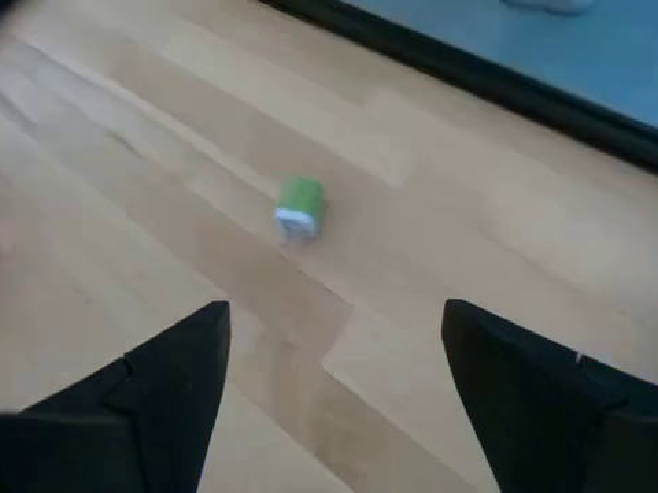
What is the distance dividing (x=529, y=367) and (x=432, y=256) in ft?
0.827

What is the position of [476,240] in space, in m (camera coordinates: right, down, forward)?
(0.104, -0.004, 0.323)

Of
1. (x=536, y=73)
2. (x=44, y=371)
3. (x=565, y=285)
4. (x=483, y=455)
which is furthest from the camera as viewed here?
(x=536, y=73)

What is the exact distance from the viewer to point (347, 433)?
292 millimetres

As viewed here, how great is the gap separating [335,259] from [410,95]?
153 mm

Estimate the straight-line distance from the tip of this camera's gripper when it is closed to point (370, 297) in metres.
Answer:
0.212

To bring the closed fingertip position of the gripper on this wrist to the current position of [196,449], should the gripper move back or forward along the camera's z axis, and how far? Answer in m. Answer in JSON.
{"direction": "back", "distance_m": 0.028}

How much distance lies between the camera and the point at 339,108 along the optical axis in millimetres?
377

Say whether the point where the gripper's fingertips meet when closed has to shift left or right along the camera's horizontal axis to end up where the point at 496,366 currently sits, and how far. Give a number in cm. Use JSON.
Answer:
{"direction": "right", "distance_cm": 2.8}

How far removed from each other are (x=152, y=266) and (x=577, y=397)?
339mm

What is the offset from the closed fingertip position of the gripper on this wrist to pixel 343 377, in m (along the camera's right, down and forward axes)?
(0.006, 0.071, 0.194)

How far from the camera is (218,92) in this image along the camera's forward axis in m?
0.402

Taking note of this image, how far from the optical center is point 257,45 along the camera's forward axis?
16.28 inches

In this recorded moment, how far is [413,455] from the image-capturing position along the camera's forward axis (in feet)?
0.927

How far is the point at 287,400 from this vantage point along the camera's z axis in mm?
304

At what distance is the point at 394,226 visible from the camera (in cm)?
33.5

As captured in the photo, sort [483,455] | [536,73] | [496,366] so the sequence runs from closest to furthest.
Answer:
[496,366], [483,455], [536,73]

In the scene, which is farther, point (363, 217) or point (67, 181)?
point (67, 181)

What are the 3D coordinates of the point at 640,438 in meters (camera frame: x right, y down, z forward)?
(0.037, 0.023, 0.055)

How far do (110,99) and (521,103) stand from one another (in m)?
0.368

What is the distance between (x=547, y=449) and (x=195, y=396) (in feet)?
0.195

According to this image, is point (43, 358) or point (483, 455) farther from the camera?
point (43, 358)

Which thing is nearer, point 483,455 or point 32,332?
point 483,455

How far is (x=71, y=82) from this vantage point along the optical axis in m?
0.435

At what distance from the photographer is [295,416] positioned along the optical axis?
30.0cm

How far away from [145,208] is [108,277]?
6.5 centimetres

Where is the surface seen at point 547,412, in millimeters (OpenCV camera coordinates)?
(34, 26, 71)
